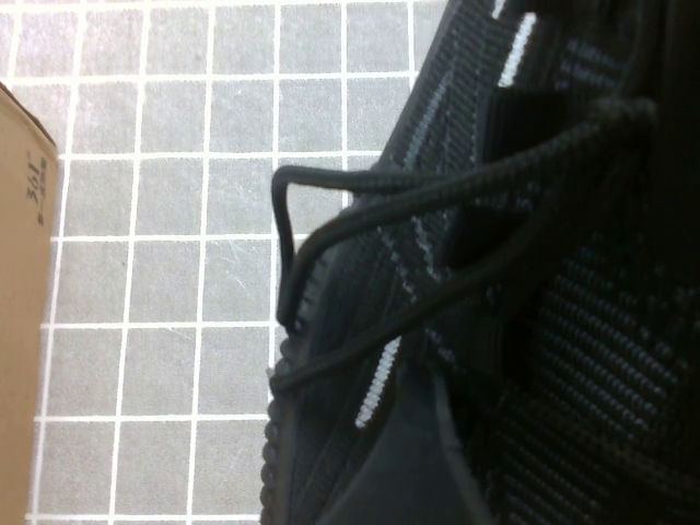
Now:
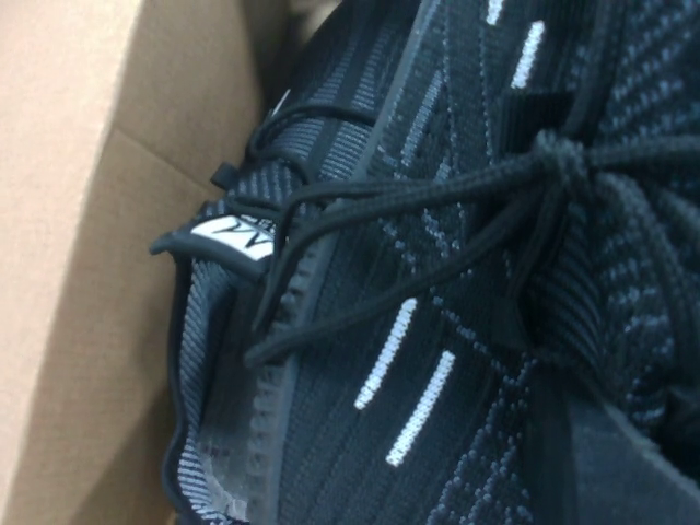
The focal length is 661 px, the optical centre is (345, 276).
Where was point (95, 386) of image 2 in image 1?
out of view
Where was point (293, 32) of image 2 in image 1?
out of view
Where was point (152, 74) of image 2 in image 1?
out of view
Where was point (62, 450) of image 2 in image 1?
out of view
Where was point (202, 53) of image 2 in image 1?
out of view
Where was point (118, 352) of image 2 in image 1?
out of view
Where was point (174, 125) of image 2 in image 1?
out of view
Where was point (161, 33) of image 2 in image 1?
out of view
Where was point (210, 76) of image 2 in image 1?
out of view
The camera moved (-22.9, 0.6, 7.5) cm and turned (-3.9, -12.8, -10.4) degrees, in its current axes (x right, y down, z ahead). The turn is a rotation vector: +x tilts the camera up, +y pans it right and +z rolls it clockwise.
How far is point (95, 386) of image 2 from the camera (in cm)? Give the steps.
Match in image 1: out of view, so can't triangulate
Depth by eye ~ 25.2 cm
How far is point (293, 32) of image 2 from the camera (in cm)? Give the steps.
Match in image 1: out of view, so can't triangulate
Depth by eye ~ 35.5 cm
